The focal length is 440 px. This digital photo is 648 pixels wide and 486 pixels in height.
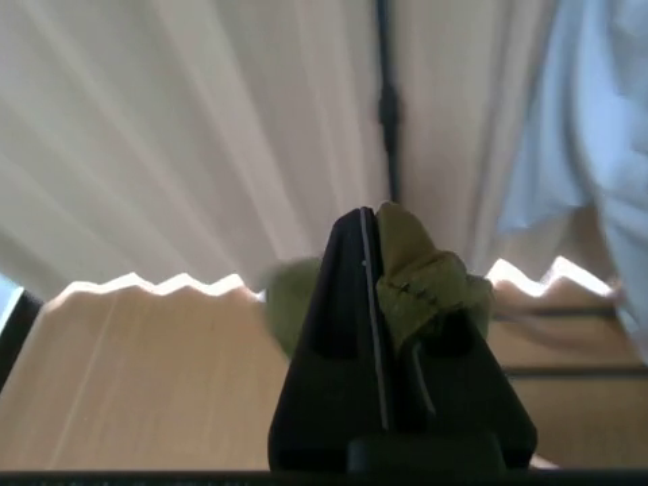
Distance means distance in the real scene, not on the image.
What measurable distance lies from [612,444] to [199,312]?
1.176 meters

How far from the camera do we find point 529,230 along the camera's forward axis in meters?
1.007

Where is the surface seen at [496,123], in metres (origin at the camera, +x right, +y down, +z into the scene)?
(0.293, -0.206, 0.749)

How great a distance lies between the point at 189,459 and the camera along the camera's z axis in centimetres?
118.7

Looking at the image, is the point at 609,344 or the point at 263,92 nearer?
the point at 263,92

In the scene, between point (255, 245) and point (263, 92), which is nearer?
point (263, 92)

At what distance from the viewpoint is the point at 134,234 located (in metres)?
1.195

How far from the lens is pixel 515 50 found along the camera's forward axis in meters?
0.633

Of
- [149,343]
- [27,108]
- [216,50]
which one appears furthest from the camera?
[149,343]

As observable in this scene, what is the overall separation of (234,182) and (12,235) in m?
0.761

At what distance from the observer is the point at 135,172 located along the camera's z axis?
96.2 cm

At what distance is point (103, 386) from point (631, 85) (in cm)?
149.3

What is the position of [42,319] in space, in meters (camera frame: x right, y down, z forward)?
(-0.974, 0.263, 1.562)

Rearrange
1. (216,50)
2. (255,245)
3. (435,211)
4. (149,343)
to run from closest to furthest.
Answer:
1. (216,50)
2. (435,211)
3. (255,245)
4. (149,343)

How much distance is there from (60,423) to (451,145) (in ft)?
4.410

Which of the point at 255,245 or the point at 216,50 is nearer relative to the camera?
the point at 216,50

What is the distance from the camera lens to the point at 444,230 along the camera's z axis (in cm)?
106.3

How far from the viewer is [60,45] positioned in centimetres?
70.5

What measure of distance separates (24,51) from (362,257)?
2.805ft

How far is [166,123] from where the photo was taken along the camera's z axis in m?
0.839

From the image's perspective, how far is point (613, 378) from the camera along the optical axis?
106.0cm

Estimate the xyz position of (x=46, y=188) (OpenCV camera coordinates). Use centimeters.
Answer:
(-64.7, -12.8, 105.2)

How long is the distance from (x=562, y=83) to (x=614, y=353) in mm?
780
